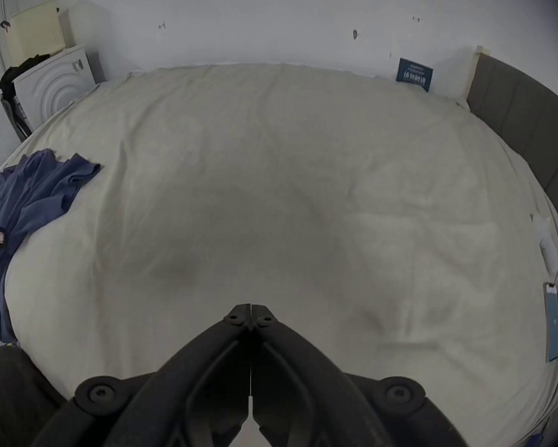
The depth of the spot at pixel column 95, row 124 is 40.6 centimeters.
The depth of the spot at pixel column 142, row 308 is 16.8 centimeters.
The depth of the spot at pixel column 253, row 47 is 78.4 centimeters.
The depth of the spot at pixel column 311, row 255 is 21.0 centimeters.
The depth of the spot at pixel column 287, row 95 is 45.8 centimeters.
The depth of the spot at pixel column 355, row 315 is 17.6 centimeters.
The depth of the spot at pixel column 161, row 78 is 65.1 centimeters.
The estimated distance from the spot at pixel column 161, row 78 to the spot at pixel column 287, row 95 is 60.1 centimeters.
